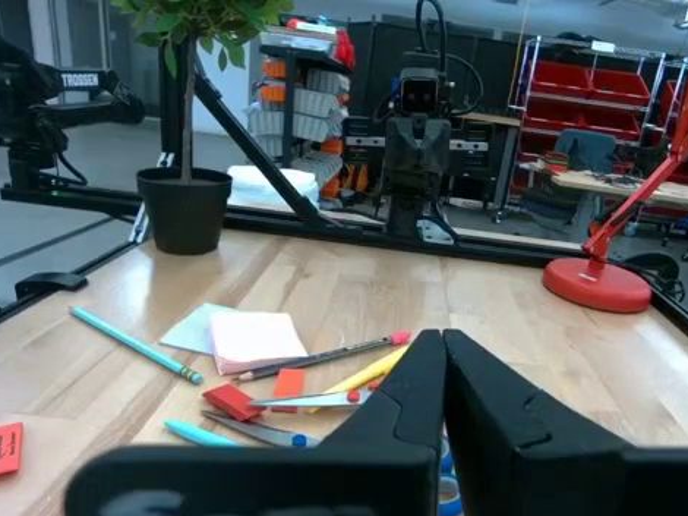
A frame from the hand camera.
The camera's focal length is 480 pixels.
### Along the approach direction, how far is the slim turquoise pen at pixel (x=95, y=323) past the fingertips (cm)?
In the pointing direction, the distance still to close between the jaws and the slim turquoise pen at pixel (x=95, y=323) is 28.9 cm.

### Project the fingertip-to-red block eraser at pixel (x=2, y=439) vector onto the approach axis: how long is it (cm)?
In the pointing direction, the distance still to close between the jaws and the red block eraser at pixel (x=2, y=439) is 13.9 cm.

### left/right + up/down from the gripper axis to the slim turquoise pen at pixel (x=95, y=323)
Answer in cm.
To center the slim turquoise pen at pixel (x=95, y=323) on the tool axis, the gripper moves 28.4 cm to the left and 14.5 cm down.

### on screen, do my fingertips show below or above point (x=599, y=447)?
In the image, the fingertips are above point (x=599, y=447).

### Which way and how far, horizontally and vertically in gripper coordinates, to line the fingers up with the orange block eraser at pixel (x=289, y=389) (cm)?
The alignment correction needed for the orange block eraser at pixel (x=289, y=389) in the end effector's frame is 9.5 cm to the left and 16.9 cm down.

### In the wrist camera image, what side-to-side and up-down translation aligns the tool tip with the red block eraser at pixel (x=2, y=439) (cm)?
In the wrist camera view, aligning the jaws with the red block eraser at pixel (x=2, y=439) takes a move of 25.4 cm to the left and 14.7 cm down.

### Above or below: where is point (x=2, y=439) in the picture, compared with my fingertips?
In the picture, point (x=2, y=439) is below the fingertips.

